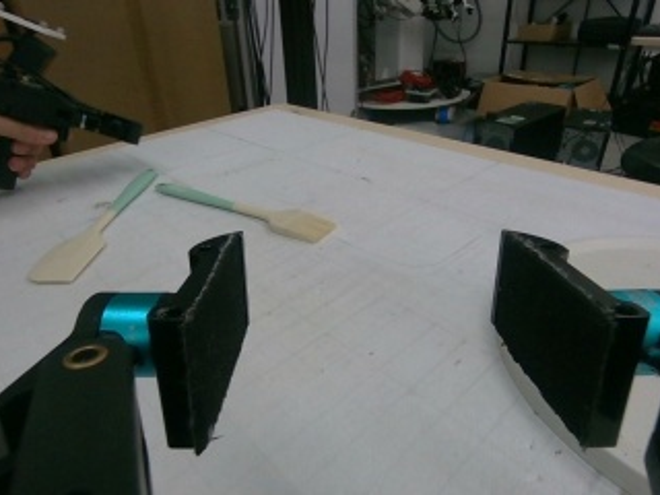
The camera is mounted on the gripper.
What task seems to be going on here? Grippers seem to be about to pick up or move the kitchen utensils on the table.
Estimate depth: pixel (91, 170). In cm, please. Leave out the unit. 50.9
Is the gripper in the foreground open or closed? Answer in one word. Open
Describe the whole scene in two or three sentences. Two utensils with green handles and cream-coloured heads lie on a white-covered table, with a round white object at the right edge. Black gripper jaws with blue parts are in the foreground, and a hand holds another black device at the left. Behind the table are a cardboard box, shelves and assorted equipment.
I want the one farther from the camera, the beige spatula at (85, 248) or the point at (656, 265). beige spatula
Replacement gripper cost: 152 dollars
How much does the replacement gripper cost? The replacement gripper costs 152 dollars.
